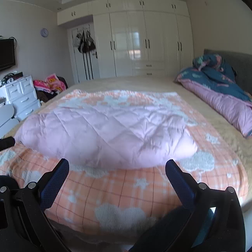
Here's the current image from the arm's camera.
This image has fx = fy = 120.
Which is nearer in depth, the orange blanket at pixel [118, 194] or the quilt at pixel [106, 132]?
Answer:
The orange blanket.
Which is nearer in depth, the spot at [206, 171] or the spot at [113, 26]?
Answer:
The spot at [206, 171].
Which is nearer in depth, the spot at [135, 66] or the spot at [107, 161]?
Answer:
The spot at [107, 161].
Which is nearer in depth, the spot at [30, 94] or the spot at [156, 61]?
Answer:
The spot at [30, 94].
